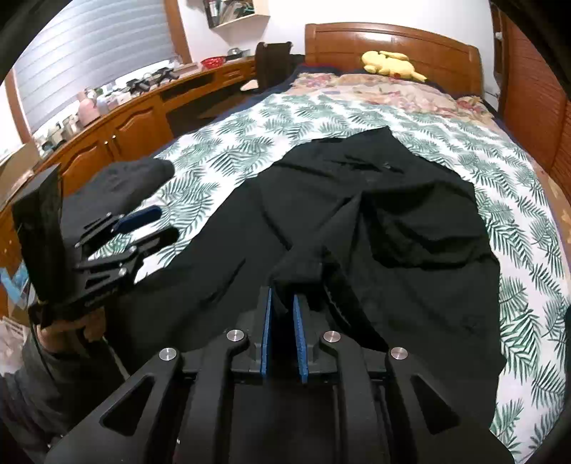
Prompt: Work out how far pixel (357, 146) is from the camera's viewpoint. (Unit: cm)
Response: 44.4 cm

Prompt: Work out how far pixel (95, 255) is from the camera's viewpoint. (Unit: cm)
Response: 32.7 cm

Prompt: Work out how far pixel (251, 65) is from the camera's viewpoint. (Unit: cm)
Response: 149.2 cm

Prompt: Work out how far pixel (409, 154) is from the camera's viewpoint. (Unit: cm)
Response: 40.2 cm

